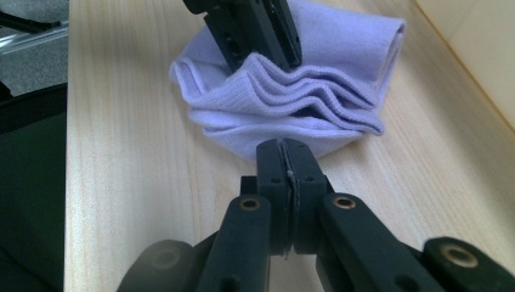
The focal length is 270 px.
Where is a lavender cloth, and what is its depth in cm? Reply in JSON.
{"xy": [313, 105], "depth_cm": 9.5}
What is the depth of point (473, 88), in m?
0.131
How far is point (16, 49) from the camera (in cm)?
100.5
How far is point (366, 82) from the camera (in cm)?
11.0
